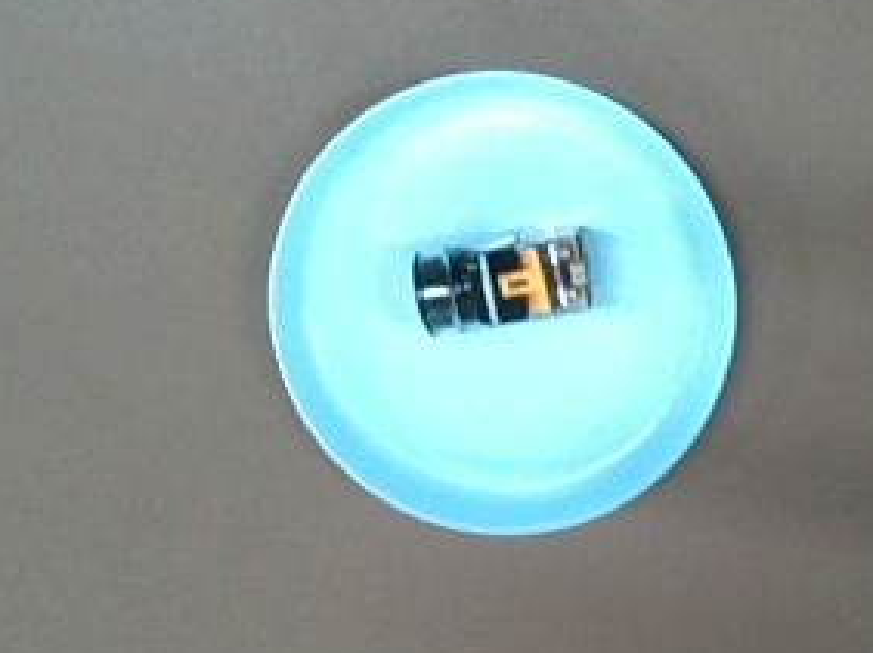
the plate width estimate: 0.187m
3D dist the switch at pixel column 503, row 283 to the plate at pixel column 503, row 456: 0.083m
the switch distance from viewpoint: 0.458m
